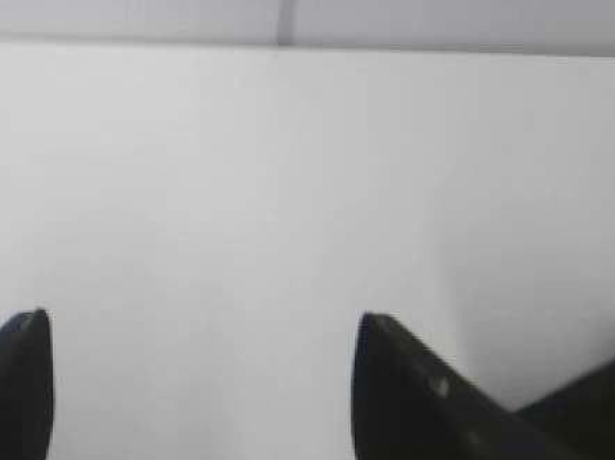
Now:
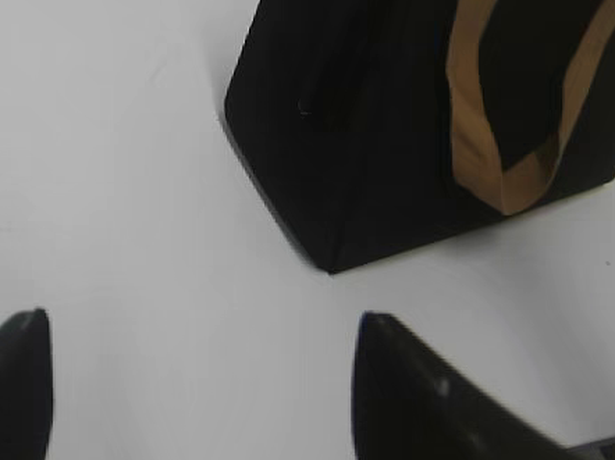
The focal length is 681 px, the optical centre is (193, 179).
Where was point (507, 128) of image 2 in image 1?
out of view
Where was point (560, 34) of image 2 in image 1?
out of view
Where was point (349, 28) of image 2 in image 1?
out of view
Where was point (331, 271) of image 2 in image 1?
out of view
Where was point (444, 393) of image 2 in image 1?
on the gripper
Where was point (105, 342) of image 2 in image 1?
out of view
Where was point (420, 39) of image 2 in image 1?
out of view
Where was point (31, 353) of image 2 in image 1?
on the gripper
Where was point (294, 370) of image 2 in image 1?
out of view
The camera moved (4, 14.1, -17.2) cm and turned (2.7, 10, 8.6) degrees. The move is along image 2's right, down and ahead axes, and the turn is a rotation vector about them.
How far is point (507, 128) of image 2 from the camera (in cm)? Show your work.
In image 1: out of view, so can't triangulate
Depth by eye: about 36.1 cm
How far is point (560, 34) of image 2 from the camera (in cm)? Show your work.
In image 1: out of view, so can't triangulate
Depth by eye: about 33.2 cm
